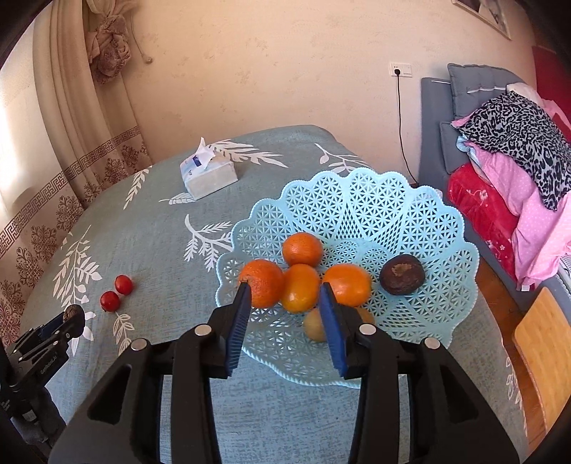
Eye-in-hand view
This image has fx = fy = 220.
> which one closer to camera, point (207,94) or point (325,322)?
Of point (207,94) and point (325,322), the shallower in depth is point (325,322).
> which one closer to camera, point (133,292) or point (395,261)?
Of point (133,292) and point (395,261), the shallower in depth is point (395,261).
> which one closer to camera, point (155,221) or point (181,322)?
Of point (155,221) and point (181,322), the shallower in depth is point (181,322).
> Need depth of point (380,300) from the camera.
The picture puts point (380,300) at a depth of 17 cm.
